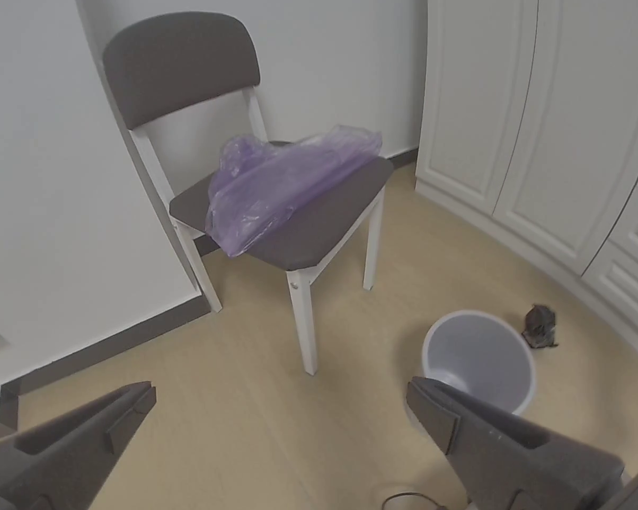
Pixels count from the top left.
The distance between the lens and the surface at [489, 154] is 89 cm.
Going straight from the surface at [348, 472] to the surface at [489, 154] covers 106 cm.
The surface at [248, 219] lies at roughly 39 cm from the camera.
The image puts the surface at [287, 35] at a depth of 75 cm.
